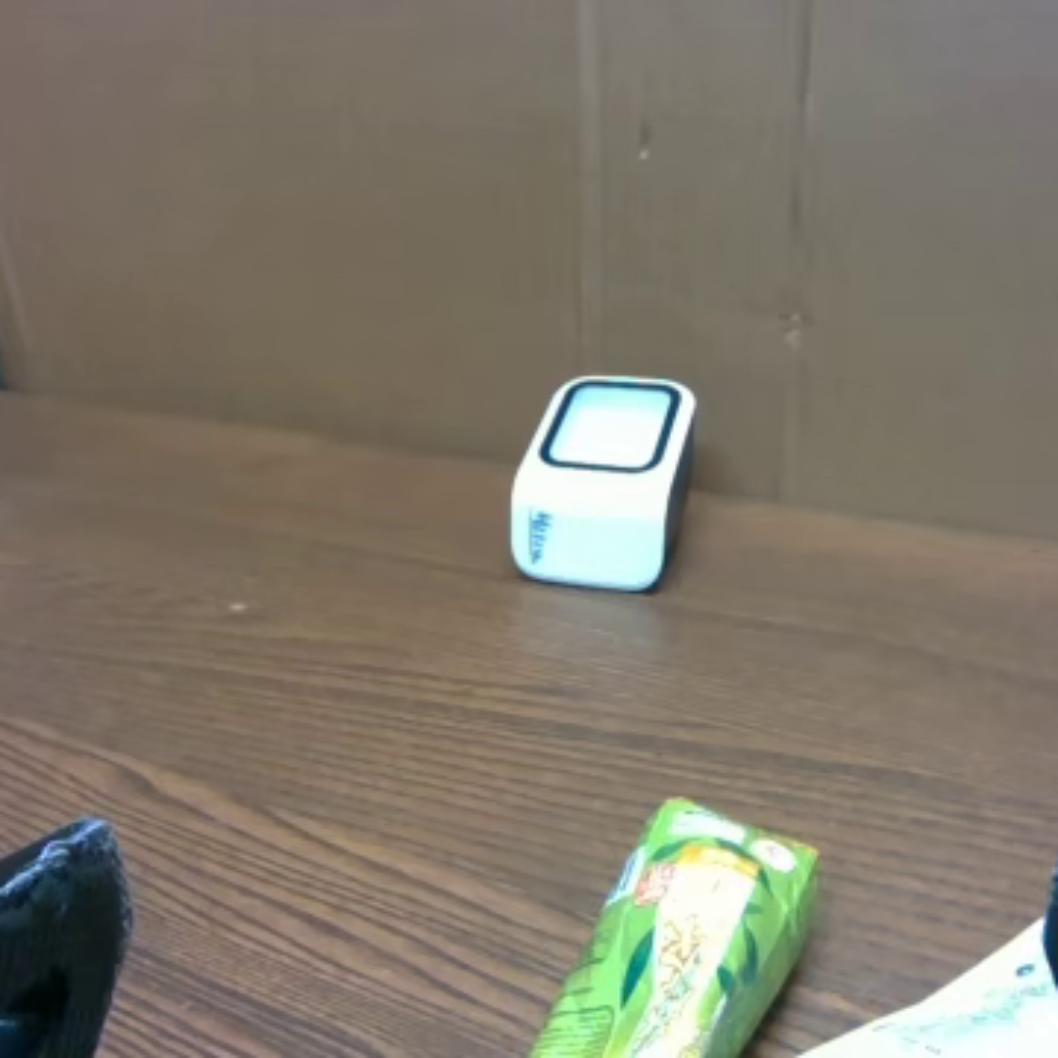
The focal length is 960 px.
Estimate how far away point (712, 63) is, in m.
0.558
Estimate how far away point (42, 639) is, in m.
0.510
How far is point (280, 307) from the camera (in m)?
0.775
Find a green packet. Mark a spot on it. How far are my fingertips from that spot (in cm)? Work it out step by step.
Where the fingertips would meet: at (580, 874), depth ≈ 9.5 cm
Green packet: at (686, 938), depth ≈ 26.7 cm
Forward = object depth − fingertip depth = 26.7 − 9.5 = 17.2 cm
Right of the fingertips ≈ 2.9 cm
Down from the fingertips ≈ 8.1 cm
Distance = √(forward² + right² + down²) = √(17.2² + 2.9² + 8.1²) = 19.2 cm
